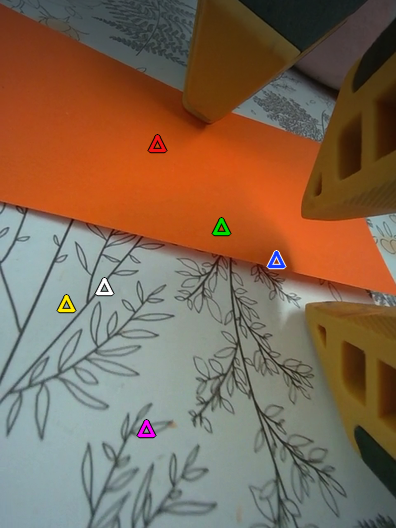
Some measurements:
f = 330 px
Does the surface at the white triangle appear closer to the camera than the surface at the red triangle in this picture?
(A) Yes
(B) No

A

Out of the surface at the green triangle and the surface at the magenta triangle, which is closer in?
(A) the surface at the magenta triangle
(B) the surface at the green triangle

A

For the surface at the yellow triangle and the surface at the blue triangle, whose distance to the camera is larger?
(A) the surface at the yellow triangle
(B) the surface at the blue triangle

B

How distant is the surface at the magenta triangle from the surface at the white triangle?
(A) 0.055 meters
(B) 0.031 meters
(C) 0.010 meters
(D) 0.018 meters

B

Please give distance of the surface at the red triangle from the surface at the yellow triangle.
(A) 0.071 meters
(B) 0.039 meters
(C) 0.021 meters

A

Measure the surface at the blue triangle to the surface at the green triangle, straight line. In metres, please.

0.020 meters

